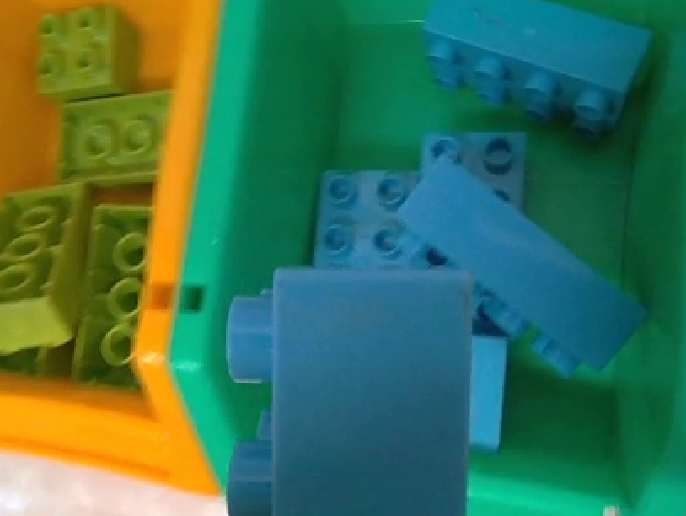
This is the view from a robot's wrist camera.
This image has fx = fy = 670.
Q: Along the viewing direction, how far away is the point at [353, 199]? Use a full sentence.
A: The point at [353, 199] has a depth from the camera of 8.3 inches.
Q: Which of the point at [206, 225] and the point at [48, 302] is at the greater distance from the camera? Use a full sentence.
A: Between the point at [206, 225] and the point at [48, 302], the object deeper in the scene is the point at [48, 302].
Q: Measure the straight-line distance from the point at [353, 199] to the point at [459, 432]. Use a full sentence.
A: The distance of the point at [353, 199] from the point at [459, 432] is about 6.0 inches.
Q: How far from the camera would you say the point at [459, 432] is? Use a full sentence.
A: The picture puts the point at [459, 432] at a depth of 2.4 inches.
